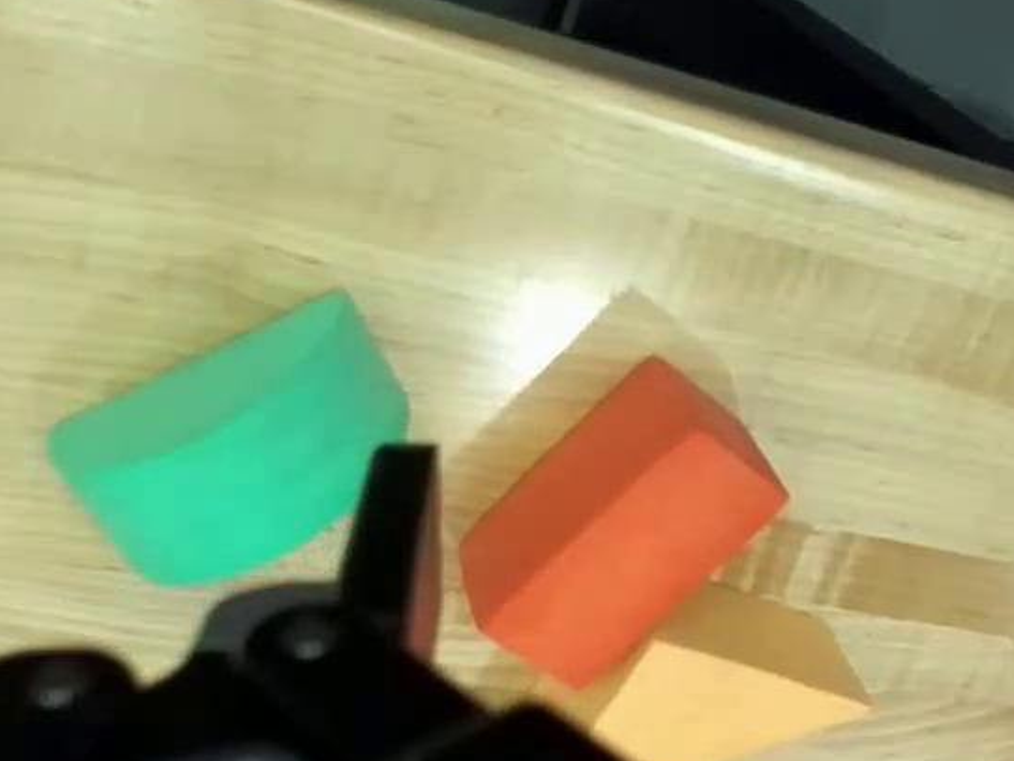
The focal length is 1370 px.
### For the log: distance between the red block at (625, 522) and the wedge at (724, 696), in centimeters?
about 6.2 cm

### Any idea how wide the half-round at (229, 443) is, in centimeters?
about 5.3 cm

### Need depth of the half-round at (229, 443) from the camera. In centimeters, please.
about 30.2 cm

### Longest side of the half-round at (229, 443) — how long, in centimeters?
about 7.6 cm

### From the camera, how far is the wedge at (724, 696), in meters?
about 0.361 m

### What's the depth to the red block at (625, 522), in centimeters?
about 33.4 cm

